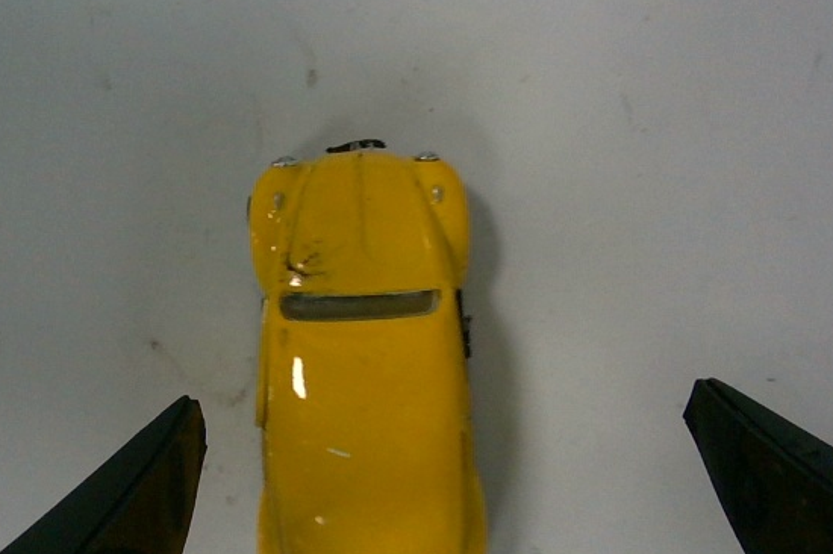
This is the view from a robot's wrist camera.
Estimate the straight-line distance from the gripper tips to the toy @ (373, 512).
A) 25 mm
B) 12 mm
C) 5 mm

A

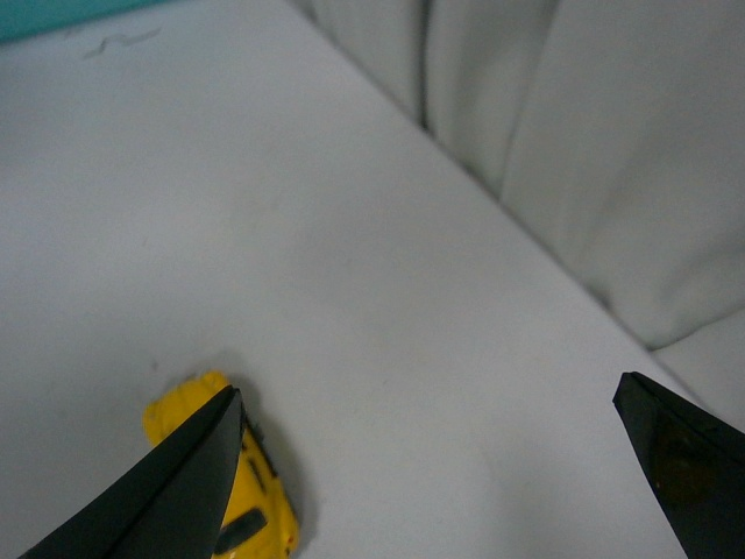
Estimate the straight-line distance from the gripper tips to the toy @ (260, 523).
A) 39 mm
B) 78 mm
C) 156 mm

C

